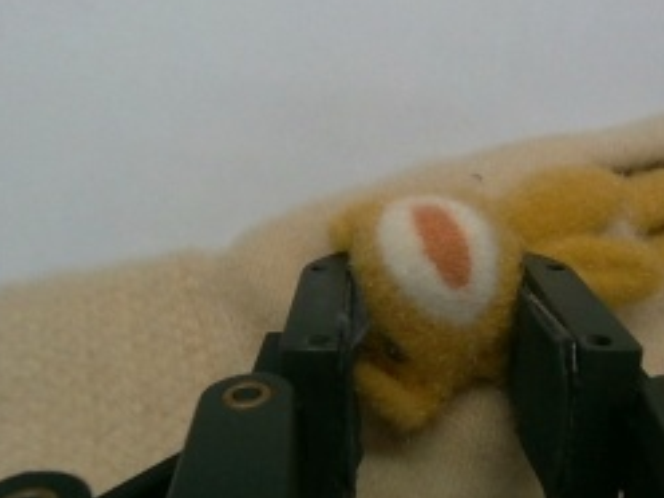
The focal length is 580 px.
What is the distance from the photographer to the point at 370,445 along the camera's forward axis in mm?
95

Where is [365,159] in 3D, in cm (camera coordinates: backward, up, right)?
(-17.0, 2.6, 1.0)

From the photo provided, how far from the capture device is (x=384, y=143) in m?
0.173

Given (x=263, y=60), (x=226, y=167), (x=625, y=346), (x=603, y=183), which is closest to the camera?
(x=625, y=346)

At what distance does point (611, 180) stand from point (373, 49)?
0.097m

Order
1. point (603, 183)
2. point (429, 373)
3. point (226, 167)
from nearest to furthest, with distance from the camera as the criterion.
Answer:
point (429, 373), point (603, 183), point (226, 167)

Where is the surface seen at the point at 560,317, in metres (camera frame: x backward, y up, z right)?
(-0.079, -0.010, 0.032)

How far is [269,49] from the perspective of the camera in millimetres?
193

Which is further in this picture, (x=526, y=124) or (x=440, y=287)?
(x=526, y=124)

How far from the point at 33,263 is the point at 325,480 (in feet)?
0.363

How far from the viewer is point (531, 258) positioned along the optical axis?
3.92 inches

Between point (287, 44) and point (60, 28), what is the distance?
72mm

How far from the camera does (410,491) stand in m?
0.093

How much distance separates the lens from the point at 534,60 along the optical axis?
7.46 inches

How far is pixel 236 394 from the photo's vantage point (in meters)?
0.073

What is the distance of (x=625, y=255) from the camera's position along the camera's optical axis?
112 millimetres

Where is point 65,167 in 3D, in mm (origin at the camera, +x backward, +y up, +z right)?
(-168, 22, -73)

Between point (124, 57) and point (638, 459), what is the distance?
180 millimetres

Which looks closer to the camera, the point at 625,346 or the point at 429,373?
the point at 625,346

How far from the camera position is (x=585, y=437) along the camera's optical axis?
0.072 metres

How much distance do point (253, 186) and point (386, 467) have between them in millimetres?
94

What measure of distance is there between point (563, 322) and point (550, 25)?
156mm

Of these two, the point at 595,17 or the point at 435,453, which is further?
the point at 595,17
